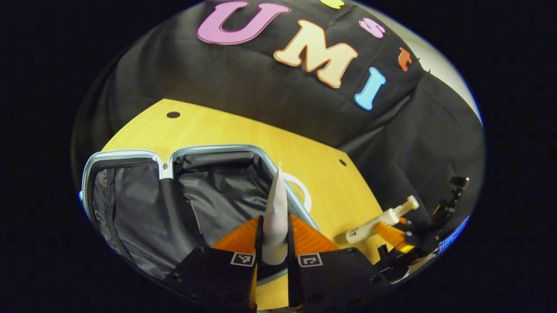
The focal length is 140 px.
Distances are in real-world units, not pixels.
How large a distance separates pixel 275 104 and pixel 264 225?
0.56 meters

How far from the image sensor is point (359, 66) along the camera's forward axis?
430 millimetres

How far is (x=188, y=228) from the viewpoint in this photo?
0.472ft

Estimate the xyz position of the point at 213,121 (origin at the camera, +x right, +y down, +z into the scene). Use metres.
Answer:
(-0.244, -0.163, 0.471)

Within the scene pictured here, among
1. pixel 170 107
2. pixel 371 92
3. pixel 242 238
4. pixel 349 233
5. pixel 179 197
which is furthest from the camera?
pixel 371 92

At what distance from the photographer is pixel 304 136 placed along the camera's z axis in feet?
2.39

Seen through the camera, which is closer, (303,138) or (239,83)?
(239,83)

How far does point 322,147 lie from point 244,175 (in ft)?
1.80

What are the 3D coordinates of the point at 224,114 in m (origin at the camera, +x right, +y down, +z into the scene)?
(-0.234, -0.227, 0.549)

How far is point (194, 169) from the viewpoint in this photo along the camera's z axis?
0.851 ft

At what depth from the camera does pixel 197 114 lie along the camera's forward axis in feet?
1.50

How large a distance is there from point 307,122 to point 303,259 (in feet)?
2.18

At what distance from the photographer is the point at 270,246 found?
0.10 m

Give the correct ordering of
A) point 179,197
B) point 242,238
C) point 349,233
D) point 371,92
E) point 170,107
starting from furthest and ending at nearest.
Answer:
point 371,92, point 170,107, point 349,233, point 179,197, point 242,238

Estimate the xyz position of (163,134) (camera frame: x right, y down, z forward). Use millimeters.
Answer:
(-337, -84, 299)

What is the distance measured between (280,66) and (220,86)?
0.25 m

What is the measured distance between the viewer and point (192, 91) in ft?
1.42

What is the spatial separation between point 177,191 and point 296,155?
456mm

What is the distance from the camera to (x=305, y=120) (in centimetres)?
64.4

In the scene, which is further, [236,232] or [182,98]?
[182,98]

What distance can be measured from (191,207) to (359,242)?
1.595 feet

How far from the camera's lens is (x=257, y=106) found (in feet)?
1.80

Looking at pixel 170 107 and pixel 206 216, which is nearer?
pixel 206 216
